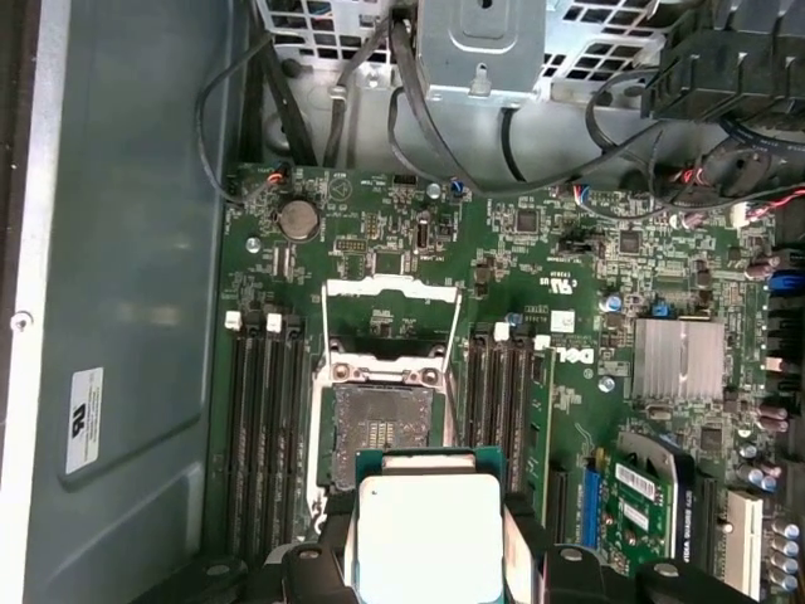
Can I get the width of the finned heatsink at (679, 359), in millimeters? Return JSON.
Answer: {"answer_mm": 46}
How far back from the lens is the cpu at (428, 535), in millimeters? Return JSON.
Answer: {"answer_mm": 144}
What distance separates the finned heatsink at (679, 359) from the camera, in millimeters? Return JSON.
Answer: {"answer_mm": 261}
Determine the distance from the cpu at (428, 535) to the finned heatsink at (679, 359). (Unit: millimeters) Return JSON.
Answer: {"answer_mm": 186}
